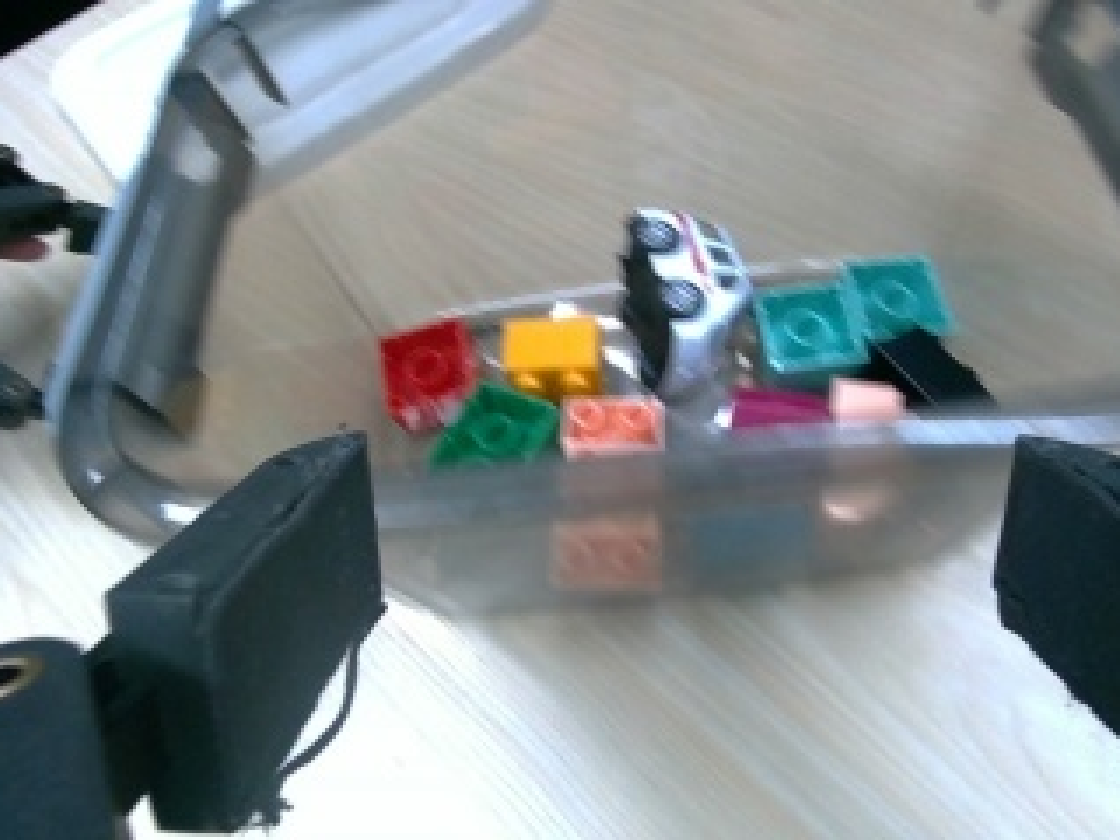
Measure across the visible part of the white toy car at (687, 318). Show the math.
Physical size ≈ 6.3 cm
Edge pixels: (682, 216), (692, 391)
Size in the image = √((692 − 682)² + (391 − 216)²) = 175 px
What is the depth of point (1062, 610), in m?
0.085
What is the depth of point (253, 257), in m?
0.211
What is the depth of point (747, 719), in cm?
22.8
